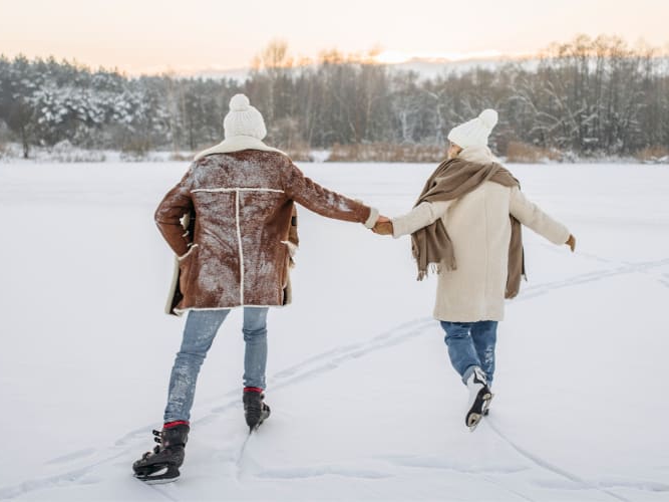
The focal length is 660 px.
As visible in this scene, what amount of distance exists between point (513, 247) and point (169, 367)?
7.85ft

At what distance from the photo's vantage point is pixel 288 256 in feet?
10.4

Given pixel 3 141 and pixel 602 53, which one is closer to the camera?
pixel 3 141

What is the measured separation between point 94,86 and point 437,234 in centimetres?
6804

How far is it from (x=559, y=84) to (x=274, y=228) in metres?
49.7

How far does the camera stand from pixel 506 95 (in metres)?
52.2

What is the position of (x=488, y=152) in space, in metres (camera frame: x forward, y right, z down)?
(3.39, 0.79, -0.51)

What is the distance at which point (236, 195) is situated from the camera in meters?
2.89

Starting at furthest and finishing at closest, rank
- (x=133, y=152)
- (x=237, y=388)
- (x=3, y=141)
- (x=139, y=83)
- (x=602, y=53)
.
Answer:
(x=139, y=83) → (x=602, y=53) → (x=3, y=141) → (x=133, y=152) → (x=237, y=388)

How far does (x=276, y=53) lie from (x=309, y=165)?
26.8 metres

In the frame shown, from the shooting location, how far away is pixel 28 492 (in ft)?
9.10

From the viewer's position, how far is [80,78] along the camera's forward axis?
6466cm

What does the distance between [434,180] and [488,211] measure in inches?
12.6

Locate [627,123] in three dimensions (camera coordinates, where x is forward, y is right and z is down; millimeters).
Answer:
(46090, 20472, -8868)

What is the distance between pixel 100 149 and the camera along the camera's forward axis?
43388 mm

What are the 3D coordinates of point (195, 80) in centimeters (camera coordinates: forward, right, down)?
(7261, -1516, -1849)

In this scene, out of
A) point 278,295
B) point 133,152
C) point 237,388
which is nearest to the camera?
point 278,295

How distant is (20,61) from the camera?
72026 mm

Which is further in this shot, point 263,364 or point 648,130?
point 648,130

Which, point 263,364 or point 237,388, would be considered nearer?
point 263,364

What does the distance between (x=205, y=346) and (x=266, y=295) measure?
353 mm

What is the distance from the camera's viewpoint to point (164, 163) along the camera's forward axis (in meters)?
29.0

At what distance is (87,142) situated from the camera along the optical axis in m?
47.8
